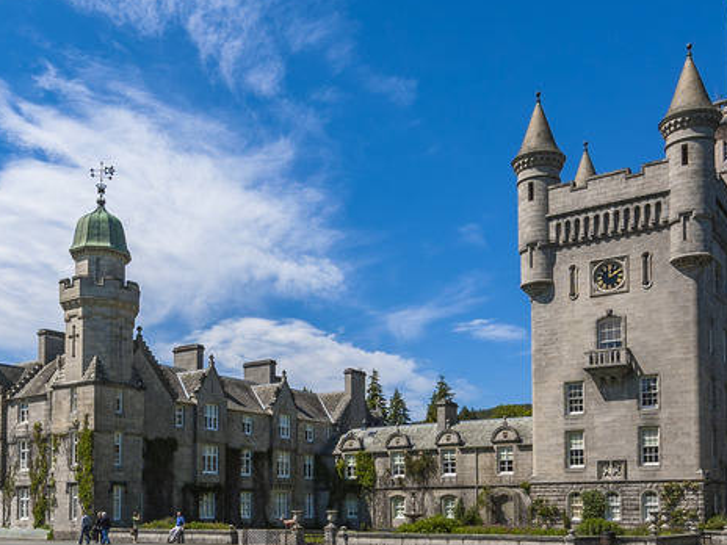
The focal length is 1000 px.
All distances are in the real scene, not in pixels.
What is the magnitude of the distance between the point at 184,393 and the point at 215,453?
4.51m

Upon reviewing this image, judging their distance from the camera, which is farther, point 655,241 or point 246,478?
point 246,478

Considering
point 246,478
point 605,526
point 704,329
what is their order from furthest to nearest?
point 246,478 > point 704,329 > point 605,526

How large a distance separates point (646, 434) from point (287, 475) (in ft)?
84.6

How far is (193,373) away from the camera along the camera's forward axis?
6352 centimetres

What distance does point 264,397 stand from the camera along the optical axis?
68762 millimetres

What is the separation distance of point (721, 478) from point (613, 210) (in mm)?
14967

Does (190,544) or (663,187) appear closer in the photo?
(190,544)

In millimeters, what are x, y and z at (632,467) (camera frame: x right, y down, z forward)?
(13654, 9934, 52266)

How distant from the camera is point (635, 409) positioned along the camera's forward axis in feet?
173

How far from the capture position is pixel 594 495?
53.0 m

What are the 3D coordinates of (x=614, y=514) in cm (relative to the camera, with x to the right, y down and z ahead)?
(1290, 1245, 5278)

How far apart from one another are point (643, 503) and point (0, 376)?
3783cm

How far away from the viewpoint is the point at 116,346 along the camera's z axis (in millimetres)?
56016

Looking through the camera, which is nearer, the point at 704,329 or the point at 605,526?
the point at 605,526

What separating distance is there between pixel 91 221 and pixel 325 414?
2625 cm

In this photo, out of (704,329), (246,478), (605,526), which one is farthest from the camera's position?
(246,478)

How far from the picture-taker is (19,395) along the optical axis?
58.9 m

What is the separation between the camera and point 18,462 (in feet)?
191

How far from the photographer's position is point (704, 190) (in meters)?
52.2

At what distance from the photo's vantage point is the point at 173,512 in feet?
190

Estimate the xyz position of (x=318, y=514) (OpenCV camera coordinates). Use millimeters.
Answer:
(-3151, 16909, 70382)

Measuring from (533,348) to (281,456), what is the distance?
20.4 m
